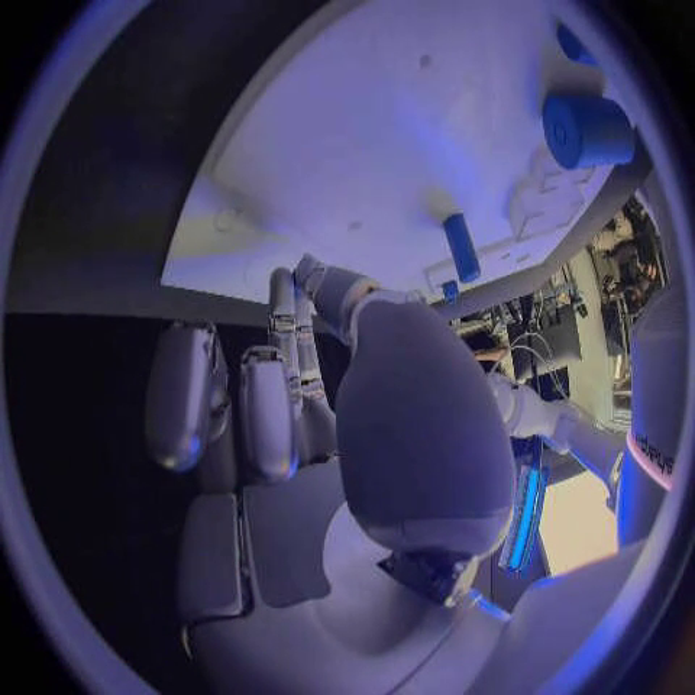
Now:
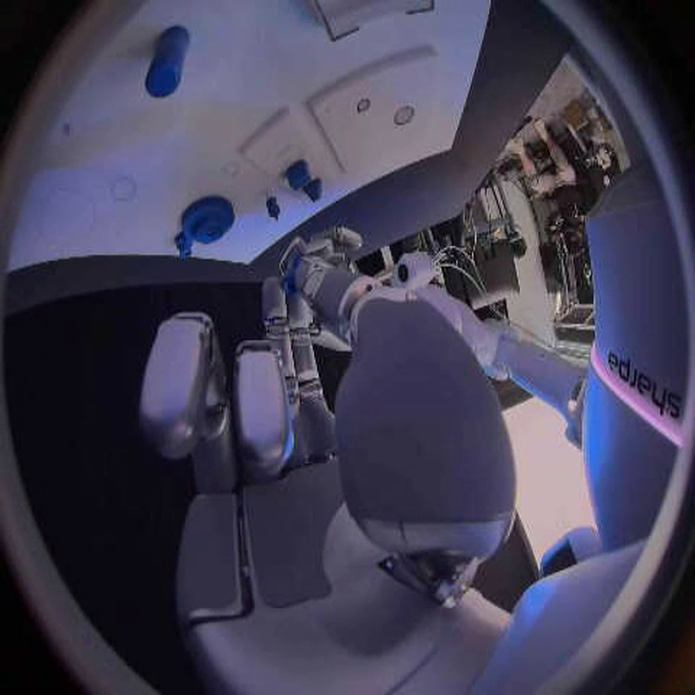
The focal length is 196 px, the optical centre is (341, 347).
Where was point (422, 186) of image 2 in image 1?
[513, 282]
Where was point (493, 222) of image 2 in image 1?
[558, 287]
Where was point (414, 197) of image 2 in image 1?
[505, 289]
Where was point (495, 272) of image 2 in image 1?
[559, 339]
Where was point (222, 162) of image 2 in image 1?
[410, 275]
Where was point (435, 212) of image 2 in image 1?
[515, 294]
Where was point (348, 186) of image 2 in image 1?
[467, 288]
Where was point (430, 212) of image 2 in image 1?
[512, 295]
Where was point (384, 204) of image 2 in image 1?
[482, 295]
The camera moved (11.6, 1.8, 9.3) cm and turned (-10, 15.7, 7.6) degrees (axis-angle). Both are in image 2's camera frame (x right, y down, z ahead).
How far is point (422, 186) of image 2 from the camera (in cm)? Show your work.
Same point in image 1: (513, 282)
Lens distortion: too large to triangulate
Estimated depth ≈ 30.7 cm
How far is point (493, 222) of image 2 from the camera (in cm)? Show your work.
Same point in image 1: (558, 287)
Lens distortion: too large to triangulate
Estimated depth ≈ 102.4 cm
